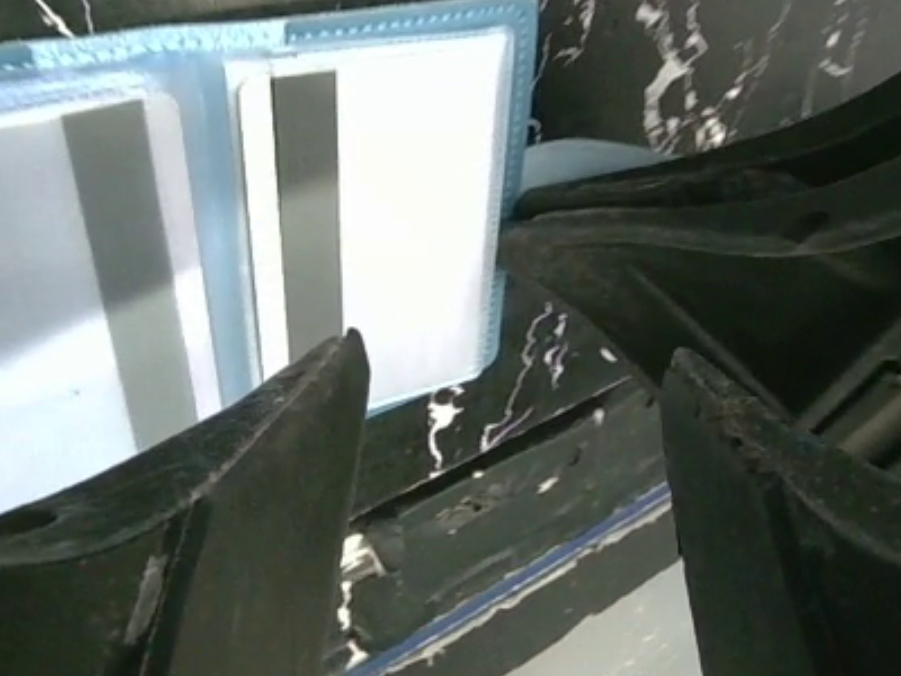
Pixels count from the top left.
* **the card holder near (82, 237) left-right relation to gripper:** left
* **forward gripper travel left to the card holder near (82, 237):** 0.7 inches
